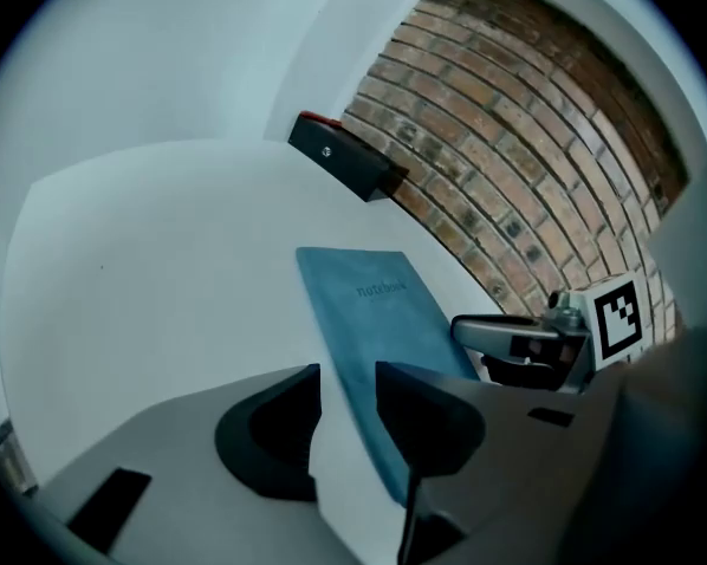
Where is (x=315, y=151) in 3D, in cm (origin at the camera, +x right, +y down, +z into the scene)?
(-7.8, -26.9, 31.4)

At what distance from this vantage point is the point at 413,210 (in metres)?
0.414

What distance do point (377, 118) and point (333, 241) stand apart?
39.0cm

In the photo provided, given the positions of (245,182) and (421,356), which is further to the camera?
(245,182)

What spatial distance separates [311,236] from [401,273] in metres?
0.114

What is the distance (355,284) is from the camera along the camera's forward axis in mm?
170

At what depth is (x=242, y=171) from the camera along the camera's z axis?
19.4 centimetres

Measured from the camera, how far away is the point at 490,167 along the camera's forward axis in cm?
28.6

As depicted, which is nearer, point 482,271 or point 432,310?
point 432,310

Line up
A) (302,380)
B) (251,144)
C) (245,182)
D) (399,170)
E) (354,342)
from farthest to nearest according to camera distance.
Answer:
1. (399,170)
2. (251,144)
3. (245,182)
4. (354,342)
5. (302,380)

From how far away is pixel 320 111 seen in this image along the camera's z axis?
0.332 metres

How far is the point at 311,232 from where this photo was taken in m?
0.191

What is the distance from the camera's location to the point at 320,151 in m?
0.308

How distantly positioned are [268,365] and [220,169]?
0.242m

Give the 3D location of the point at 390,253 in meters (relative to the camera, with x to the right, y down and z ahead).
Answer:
(0.049, -0.038, 0.231)

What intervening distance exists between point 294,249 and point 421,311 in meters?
0.146

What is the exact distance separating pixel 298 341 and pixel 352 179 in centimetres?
30.5

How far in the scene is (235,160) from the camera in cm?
20.1

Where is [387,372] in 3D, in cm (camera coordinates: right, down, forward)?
(1.9, 5.1, 9.5)

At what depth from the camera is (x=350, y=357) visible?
0.126 meters

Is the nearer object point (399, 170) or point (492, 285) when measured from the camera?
point (399, 170)

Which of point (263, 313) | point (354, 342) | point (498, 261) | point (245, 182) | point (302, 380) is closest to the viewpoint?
point (302, 380)

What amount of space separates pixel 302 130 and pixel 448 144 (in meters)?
0.319
